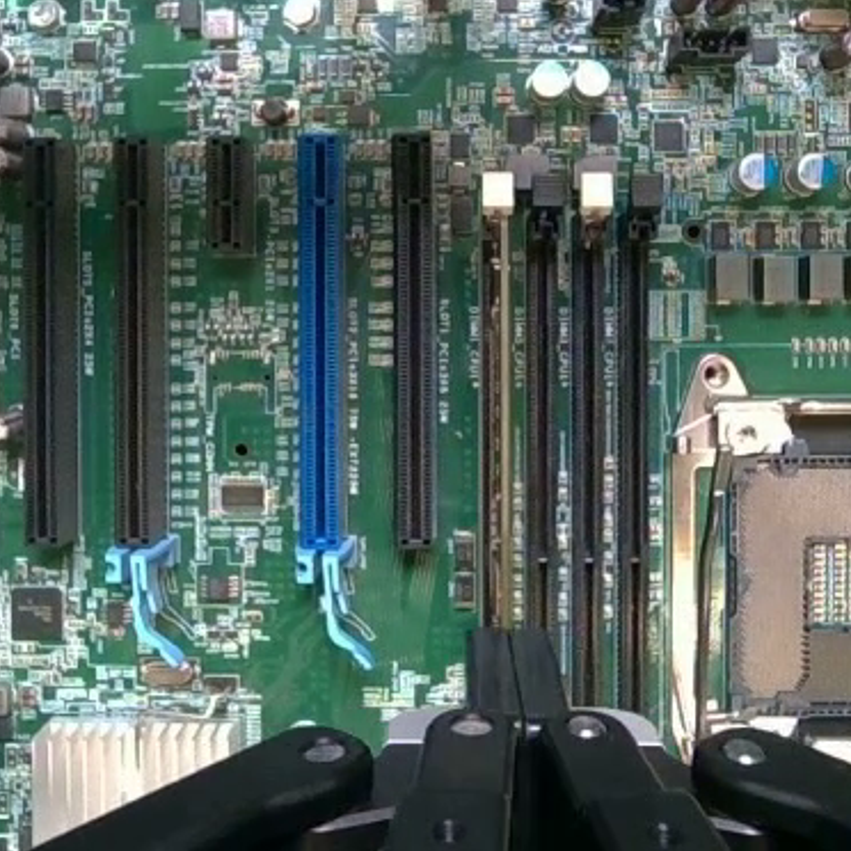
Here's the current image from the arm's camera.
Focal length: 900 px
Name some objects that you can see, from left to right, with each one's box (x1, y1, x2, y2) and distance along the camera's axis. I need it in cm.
1. black PCIe slot: [23, 137, 82, 547], 20.0 cm
2. black PCIe slot: [114, 137, 169, 547], 20.1 cm
3. black PCIe slot: [391, 133, 437, 551], 19.9 cm
4. cylindrical capacitor: [782, 153, 833, 199], 19.8 cm

